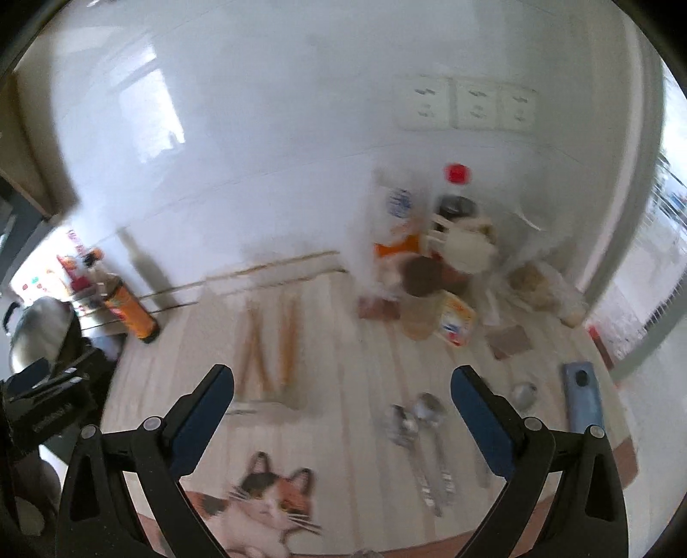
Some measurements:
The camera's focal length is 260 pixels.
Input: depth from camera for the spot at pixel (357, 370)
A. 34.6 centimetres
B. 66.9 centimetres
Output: A
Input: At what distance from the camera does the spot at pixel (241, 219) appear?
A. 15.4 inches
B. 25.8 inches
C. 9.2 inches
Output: A
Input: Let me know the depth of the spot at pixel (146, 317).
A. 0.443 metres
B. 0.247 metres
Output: A
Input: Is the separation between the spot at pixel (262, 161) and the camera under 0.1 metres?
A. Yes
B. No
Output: B
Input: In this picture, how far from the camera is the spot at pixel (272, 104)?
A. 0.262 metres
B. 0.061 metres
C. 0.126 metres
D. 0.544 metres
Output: A
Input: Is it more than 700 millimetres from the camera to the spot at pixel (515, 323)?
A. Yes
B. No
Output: B
